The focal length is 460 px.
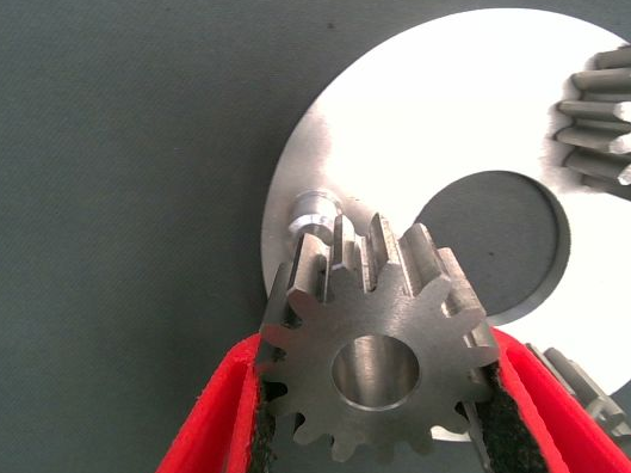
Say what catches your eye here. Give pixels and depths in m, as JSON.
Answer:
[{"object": "bare pin", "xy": [309, 208], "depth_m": 0.128}, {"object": "gear", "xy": [376, 369], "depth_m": 0.087}, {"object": "disc", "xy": [422, 129], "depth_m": 0.128}]

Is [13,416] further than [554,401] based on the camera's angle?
Yes

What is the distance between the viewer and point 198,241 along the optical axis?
0.15 m

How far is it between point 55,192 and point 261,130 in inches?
2.62

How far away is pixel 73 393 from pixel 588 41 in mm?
196

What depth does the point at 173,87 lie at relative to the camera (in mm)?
132

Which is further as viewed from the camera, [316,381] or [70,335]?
[70,335]

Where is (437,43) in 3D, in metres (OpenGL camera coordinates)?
(0.033, 0.052, -0.122)

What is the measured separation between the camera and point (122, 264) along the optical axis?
5.84 inches

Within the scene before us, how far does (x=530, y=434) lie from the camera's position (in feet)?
0.22

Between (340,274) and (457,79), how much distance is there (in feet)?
0.26

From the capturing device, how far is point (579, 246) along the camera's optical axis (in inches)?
5.41

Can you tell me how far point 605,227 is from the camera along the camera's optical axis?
135mm

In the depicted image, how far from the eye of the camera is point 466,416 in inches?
3.20

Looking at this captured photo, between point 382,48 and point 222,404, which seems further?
point 382,48

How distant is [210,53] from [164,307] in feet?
0.27

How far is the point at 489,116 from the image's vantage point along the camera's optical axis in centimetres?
12.7

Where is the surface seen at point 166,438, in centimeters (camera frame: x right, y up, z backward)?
(-5.4, -7.3, -16.8)
